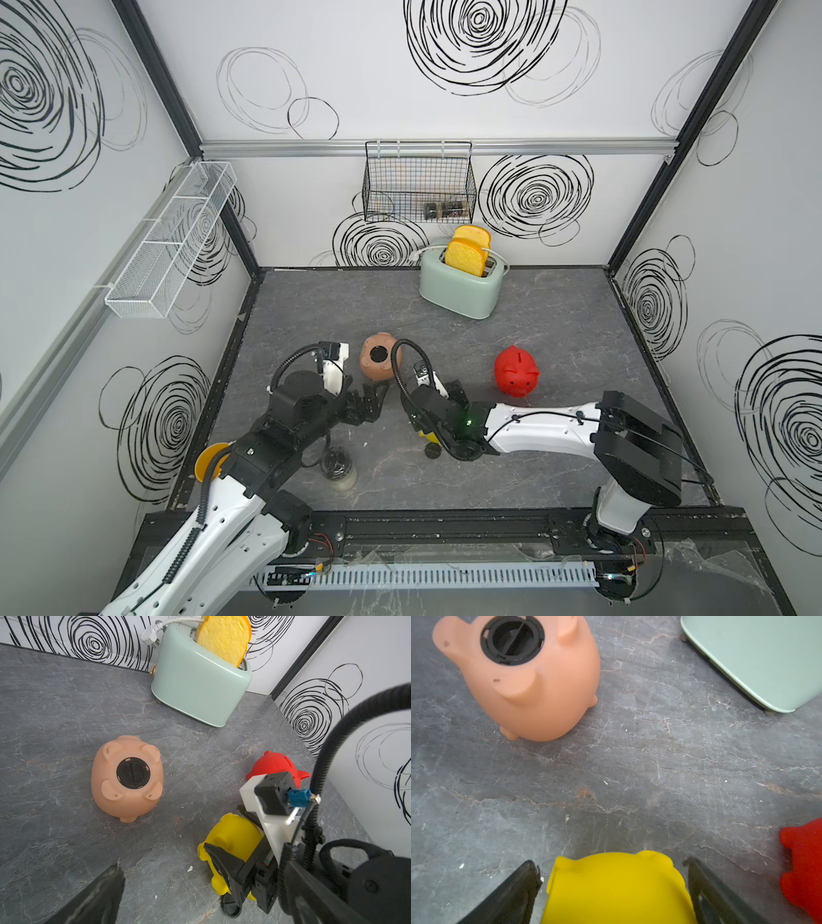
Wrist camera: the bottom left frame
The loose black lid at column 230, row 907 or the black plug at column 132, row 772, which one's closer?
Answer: The black plug.
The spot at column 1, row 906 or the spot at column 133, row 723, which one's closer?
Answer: The spot at column 1, row 906.
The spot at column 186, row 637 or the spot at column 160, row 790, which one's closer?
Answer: The spot at column 160, row 790.
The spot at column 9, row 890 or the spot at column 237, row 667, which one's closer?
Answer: The spot at column 9, row 890.
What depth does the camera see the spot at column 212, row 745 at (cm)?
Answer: 48.3cm.
